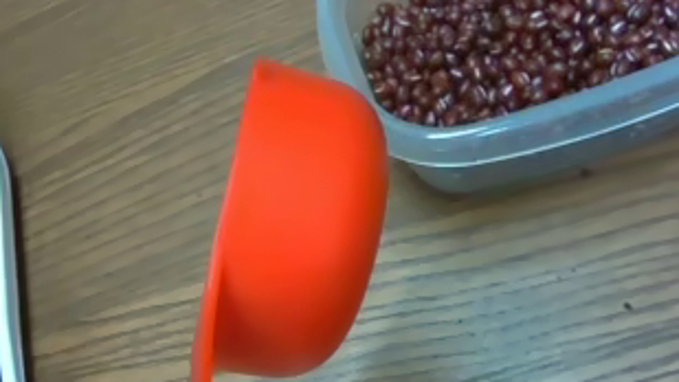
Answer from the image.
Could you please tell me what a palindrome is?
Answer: A palindrome is a word or phrase that reads the same forwards and backwards, such as "level".
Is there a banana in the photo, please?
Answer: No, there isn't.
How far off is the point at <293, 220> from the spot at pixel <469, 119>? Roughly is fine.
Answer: roughly 7 inches
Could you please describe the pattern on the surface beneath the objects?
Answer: It has a wood-grain pattern of darker streaks on a brown background.
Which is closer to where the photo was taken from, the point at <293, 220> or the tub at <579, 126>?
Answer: the point at <293, 220>
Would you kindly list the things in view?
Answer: I can see a tilted red-orange bowl or cup, a translucent container of small dark red beans, and part of a pale-edged object at the left, all over a wooden surface.
